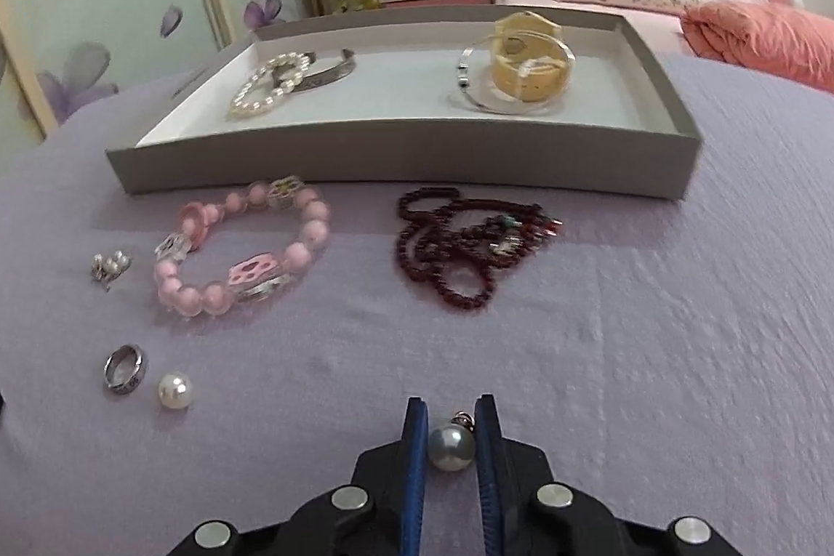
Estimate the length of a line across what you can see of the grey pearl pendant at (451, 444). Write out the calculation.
Real span ≈ 1.5 cm
Endpoints: (451, 418), (451, 472)
Apparent span = 472 − 418 = 54 px
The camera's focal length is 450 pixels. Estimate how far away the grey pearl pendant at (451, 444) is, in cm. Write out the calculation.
Depth = focal length × real span / apparent span = 450 × 1.5 / 54 = 12.5 cm
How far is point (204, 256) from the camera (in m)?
0.184
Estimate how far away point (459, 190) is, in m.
0.194
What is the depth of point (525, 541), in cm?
6.7
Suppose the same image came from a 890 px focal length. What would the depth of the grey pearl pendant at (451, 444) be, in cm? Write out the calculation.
Depth = focal length × real span / apparent span = 890 × 1.5 / 54 = 24.7 cm
